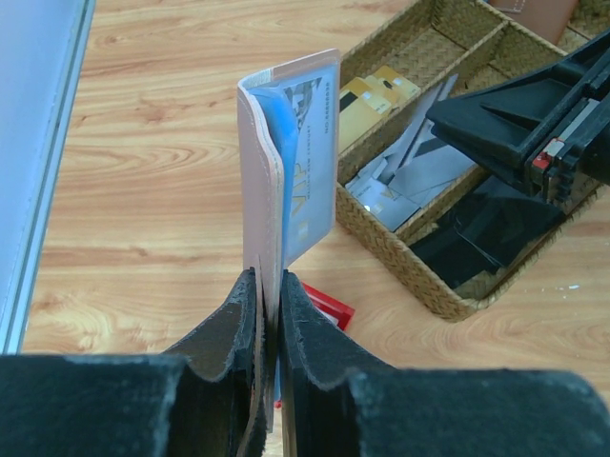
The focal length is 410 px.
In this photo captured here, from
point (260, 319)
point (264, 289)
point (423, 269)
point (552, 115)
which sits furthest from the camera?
point (423, 269)

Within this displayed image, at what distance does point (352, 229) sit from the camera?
1.298ft

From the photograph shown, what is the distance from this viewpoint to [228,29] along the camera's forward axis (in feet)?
1.692

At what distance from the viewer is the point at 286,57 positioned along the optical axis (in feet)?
1.619

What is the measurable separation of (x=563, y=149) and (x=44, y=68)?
56.3 cm

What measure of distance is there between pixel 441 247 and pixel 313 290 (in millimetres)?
130

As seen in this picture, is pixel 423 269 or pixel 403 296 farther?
pixel 403 296

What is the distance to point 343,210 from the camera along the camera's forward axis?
38.1 cm

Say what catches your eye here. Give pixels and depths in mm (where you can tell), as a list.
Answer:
- blue-and-white card [311, 153]: 192 mm
- red grid block [332, 307]
- tan card holder [261, 182]

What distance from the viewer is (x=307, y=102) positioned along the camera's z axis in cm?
18.0

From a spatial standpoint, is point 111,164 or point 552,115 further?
point 111,164

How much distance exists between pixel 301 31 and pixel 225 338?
1.637 ft

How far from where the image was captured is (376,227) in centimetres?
35.0

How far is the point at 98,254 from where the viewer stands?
1.360 feet

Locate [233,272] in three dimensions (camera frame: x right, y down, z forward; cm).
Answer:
(-7.1, 4.3, 39.9)

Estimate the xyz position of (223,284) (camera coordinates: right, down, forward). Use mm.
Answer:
(-80, 54, 397)

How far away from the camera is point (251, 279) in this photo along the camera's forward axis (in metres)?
0.130

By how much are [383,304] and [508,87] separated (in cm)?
20.2
